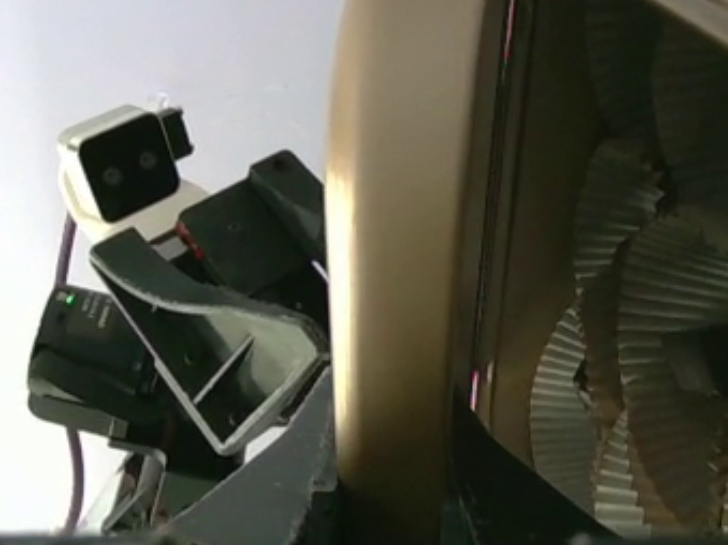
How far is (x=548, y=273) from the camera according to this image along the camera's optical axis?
289 mm

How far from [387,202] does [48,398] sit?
1.284ft

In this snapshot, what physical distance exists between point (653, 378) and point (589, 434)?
0.257 ft

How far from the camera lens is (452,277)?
0.082 m

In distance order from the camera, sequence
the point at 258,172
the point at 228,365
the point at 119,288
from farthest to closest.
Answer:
1. the point at 258,172
2. the point at 119,288
3. the point at 228,365

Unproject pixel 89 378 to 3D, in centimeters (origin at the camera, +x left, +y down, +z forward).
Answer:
(13.6, 5.3, 42.3)

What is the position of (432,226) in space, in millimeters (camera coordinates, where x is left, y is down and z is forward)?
(-7, -4, 80)

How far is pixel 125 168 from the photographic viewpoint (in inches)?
14.93

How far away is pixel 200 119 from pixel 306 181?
0.459m

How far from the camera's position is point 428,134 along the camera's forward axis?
79 millimetres

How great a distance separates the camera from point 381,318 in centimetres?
8.4

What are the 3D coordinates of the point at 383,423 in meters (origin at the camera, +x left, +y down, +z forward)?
(-0.002, 0.016, 0.089)

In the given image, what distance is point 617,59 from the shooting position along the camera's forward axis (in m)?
0.248

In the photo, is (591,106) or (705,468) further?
(591,106)

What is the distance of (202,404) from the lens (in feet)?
1.087

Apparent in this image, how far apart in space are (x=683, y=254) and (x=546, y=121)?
84mm

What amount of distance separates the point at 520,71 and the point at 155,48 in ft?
1.979

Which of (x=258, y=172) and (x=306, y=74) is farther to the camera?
(x=306, y=74)

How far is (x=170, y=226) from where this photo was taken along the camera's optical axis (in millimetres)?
383

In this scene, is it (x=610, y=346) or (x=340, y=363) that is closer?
(x=340, y=363)

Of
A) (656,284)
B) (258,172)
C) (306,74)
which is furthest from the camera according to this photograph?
(306,74)

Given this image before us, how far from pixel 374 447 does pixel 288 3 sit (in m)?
0.739

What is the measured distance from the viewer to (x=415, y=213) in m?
0.080
